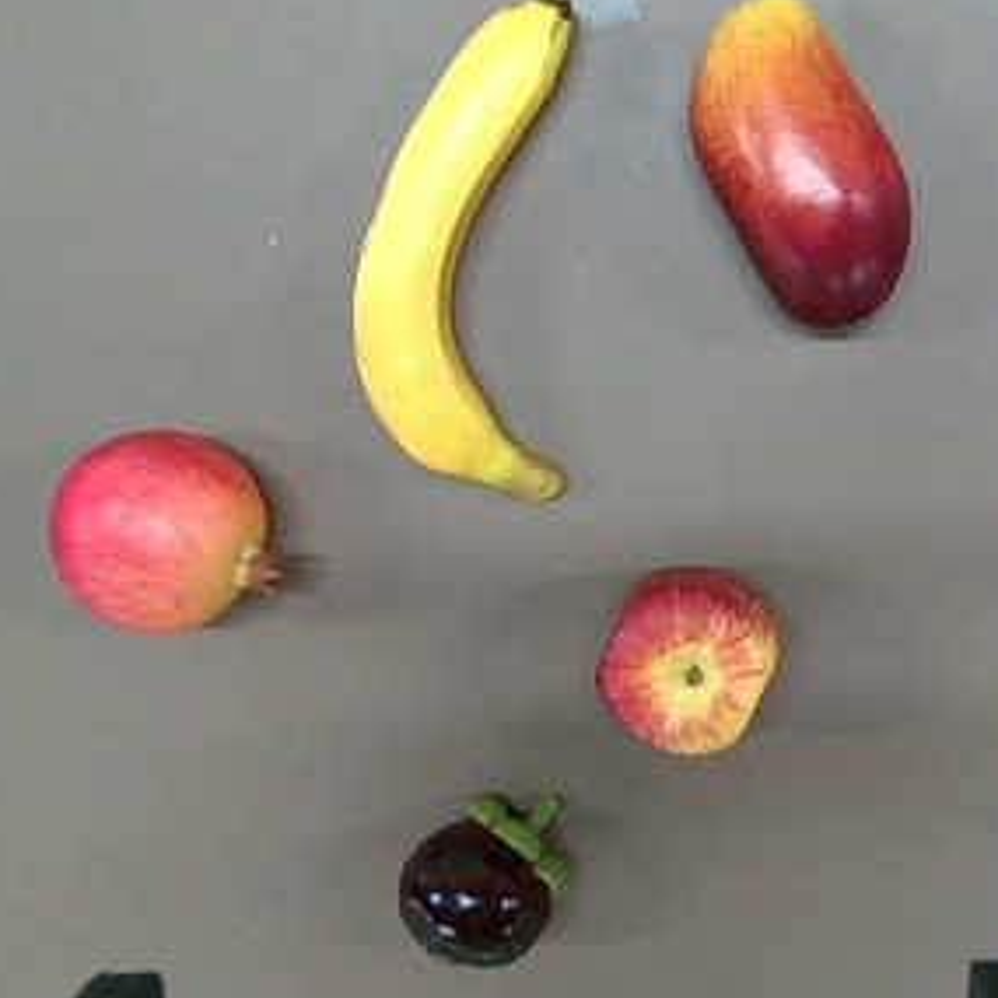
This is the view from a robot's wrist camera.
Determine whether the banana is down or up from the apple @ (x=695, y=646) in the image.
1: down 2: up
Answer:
2
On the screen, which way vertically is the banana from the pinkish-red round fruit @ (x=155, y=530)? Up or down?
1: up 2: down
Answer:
1
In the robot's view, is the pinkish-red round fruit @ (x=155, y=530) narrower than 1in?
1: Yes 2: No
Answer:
2
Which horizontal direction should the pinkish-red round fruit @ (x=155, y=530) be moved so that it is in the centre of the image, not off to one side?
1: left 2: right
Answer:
2
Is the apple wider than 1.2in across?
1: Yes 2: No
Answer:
1
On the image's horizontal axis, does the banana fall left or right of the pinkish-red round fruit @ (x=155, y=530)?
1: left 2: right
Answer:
2
